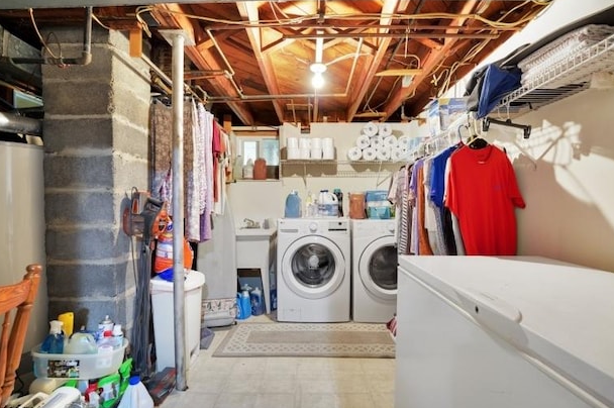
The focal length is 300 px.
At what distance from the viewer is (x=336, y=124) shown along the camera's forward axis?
144 inches

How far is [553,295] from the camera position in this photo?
2.47ft

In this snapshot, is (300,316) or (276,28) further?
(300,316)

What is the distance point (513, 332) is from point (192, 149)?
200cm

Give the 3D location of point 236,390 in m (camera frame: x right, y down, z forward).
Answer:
(-0.43, 1.15, 1.85)

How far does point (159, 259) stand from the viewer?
6.52 feet

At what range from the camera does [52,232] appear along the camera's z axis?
1.68 metres

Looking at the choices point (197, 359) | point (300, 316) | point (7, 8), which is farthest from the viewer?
point (300, 316)

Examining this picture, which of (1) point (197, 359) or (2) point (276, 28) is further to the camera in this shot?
(1) point (197, 359)

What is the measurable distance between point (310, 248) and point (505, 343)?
2.41 metres

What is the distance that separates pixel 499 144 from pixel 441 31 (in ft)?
2.54

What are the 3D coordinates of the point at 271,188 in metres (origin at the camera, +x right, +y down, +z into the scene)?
(-0.44, -0.19, 3.73)

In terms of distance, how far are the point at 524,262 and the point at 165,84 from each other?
2.45 meters

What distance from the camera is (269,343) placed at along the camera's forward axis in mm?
2431

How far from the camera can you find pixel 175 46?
1.80 m

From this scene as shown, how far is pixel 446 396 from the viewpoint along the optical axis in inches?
31.6

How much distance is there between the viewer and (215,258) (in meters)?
2.83

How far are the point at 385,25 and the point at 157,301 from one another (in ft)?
7.09

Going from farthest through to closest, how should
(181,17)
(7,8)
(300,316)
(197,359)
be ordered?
(300,316), (197,359), (181,17), (7,8)

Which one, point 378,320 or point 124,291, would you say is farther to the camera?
point 378,320

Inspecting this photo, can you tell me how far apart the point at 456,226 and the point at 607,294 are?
2.60 ft

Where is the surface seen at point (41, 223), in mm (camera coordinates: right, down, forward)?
(-1453, 109, 1667)

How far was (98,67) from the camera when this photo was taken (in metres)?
1.66
